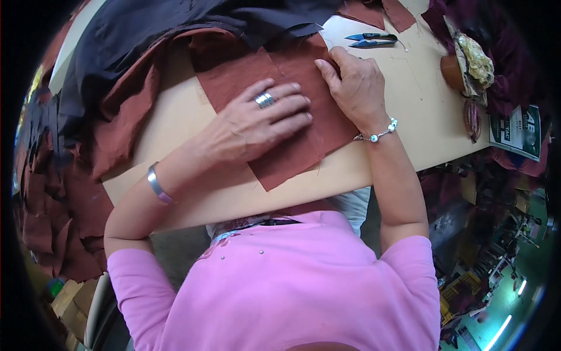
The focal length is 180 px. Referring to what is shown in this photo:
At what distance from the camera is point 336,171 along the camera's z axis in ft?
0.796

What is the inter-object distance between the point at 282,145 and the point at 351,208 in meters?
0.251

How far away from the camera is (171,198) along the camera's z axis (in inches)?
7.00

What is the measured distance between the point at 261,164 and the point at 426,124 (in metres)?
0.289

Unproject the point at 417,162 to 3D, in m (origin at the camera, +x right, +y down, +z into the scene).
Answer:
(0.223, -0.036, 0.245)

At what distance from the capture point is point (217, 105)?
7.93 inches

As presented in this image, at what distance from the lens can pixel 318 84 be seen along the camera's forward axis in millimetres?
206

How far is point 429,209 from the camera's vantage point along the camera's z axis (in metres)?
0.645

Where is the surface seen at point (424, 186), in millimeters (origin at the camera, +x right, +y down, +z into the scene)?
(610, 10, 626)

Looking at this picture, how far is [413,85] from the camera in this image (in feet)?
0.694

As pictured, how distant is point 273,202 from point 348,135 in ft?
0.458

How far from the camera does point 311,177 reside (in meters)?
0.240

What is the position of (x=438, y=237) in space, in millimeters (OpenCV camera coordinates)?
(1581, 556, 1304)

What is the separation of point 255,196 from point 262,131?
9.6cm

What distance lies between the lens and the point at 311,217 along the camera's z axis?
0.288 meters

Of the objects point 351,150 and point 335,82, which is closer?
point 335,82

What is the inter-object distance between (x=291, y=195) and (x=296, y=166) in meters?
0.040

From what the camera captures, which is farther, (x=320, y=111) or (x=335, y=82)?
(x=320, y=111)

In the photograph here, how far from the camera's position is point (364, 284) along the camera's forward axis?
0.520 ft

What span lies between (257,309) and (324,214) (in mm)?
191

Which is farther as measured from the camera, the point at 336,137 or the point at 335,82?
the point at 336,137
